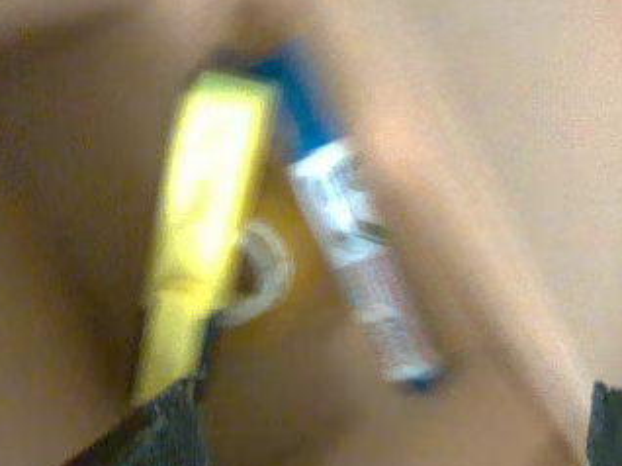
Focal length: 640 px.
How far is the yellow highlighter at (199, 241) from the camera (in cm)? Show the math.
Physical size ~ 2.6 cm
Opposite edges: (156, 232), (235, 249)
Apparent size = sqrt((235 - 156)**2 + (249 - 232)**2) = 81 px
Distance = focal length * physical size / apparent size = 640 * 2.6 / 81 = 20.5 cm
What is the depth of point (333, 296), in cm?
24.7
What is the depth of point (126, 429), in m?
0.075
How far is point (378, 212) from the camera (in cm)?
24.5
